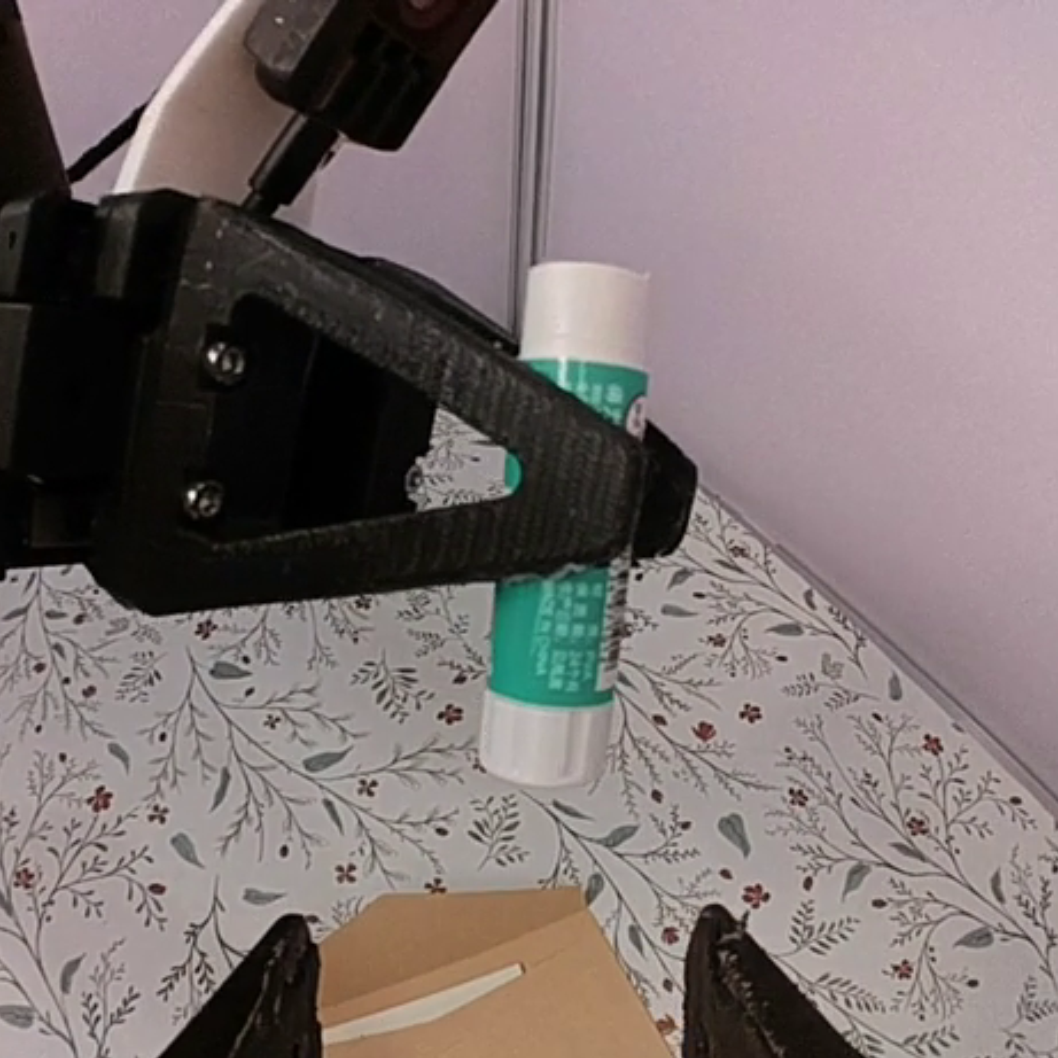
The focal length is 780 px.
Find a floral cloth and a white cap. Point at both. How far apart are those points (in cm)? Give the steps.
Floral cloth: at (157, 786), depth: about 47.4 cm
White cap: at (535, 747), depth: about 10.5 cm
Difference across the image: about 26.4 cm
Depth difference = 47.4 - 10.5 = 36.9 cm
Straight-line distance = sqrt(difference across the image^2 + depth difference^2) = sqrt(26.4^2 + 36.9^2) = 45.4 cm
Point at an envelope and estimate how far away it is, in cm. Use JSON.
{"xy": [489, 997], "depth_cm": 38.0}
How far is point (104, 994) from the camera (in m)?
0.364
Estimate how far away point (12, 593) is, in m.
0.603
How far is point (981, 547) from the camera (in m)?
0.493
